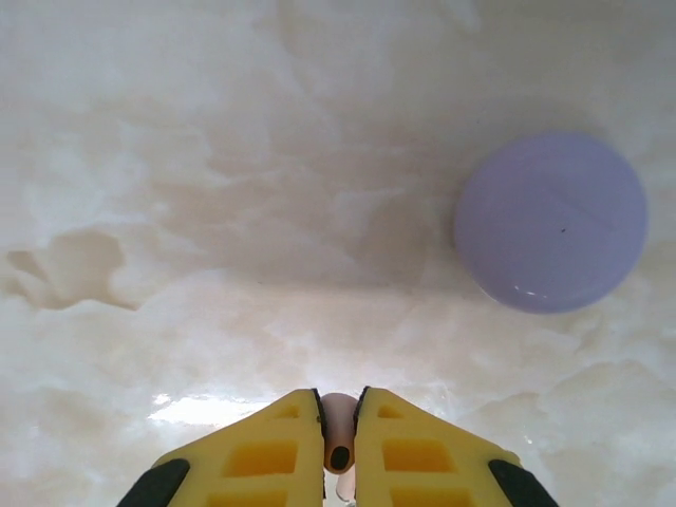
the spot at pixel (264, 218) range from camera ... 129 mm
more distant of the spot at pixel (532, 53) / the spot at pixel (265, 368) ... the spot at pixel (265, 368)
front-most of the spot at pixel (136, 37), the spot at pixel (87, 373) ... the spot at pixel (136, 37)
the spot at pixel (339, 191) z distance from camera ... 126 mm
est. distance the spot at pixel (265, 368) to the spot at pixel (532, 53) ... 125 mm
